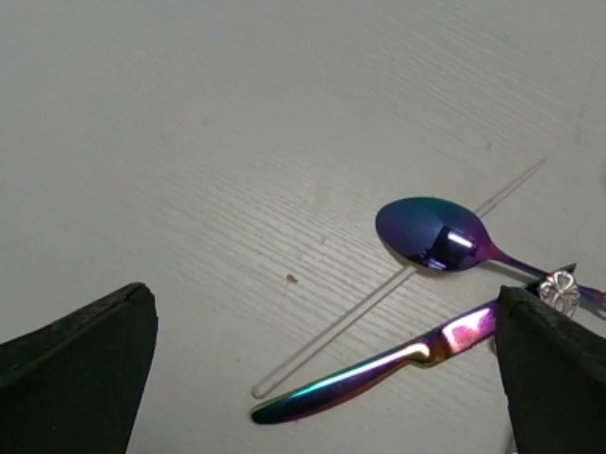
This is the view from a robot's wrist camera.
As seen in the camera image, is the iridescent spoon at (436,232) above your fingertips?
Yes.

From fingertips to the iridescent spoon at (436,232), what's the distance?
About 22.2 centimetres.

